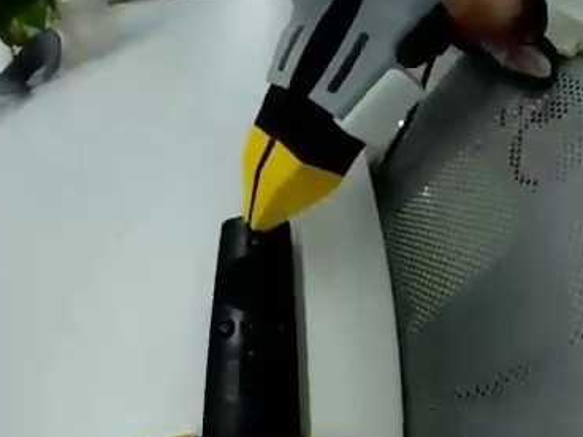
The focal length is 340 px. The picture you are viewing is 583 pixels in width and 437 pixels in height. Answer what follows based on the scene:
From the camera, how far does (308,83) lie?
14.1cm

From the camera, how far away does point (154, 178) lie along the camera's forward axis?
223 mm

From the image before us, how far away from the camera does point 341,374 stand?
0.14 metres

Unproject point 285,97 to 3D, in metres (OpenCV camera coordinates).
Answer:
(-0.001, -0.055, 0.144)

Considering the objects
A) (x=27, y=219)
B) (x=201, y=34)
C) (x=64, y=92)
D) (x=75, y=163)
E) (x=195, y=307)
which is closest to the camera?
(x=195, y=307)

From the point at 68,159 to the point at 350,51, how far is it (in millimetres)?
248

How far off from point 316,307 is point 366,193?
97 millimetres

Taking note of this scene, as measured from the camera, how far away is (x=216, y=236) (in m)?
0.19

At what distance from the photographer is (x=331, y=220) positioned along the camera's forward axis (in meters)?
0.20

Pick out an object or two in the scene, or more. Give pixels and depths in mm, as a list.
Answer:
- white table (19,311): 138 mm

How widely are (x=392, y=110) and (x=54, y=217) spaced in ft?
0.71

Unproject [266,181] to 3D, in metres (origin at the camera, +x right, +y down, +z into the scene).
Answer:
(-0.010, -0.016, 0.144)

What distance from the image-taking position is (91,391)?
11.6cm

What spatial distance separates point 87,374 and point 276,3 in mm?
949

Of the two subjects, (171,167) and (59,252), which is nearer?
(59,252)

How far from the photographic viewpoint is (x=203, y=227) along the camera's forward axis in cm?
19.2

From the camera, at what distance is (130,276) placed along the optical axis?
0.16m

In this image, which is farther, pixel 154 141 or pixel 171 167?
pixel 154 141
